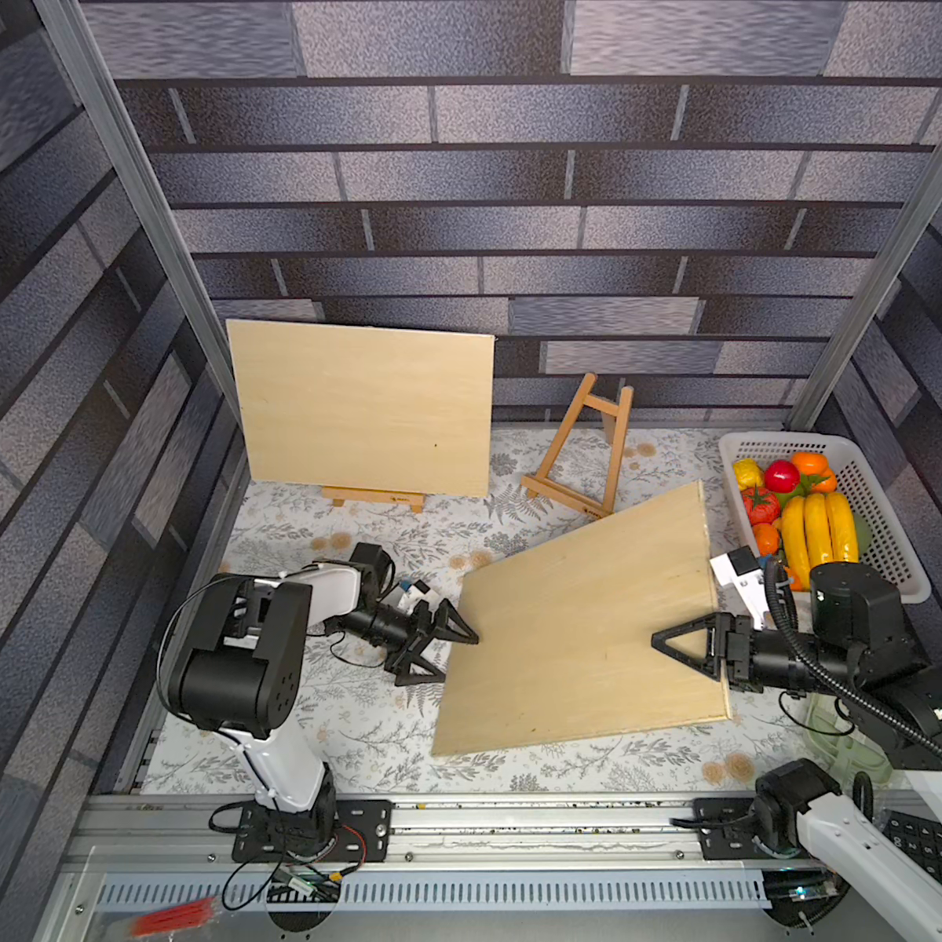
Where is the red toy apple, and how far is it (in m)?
(782, 476), 1.019 m
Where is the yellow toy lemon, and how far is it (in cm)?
(748, 474), 105.0 cm
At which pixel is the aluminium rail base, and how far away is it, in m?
(573, 856), 0.748 m
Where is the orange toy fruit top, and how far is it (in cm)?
(814, 465), 103.6 cm
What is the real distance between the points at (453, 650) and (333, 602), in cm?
31.5
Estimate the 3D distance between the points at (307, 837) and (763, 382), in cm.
113.6
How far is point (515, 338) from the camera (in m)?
1.113
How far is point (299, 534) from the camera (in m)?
1.064
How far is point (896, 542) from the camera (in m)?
0.941
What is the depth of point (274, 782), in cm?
58.7
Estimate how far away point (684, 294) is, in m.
1.045
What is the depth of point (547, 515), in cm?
109.0
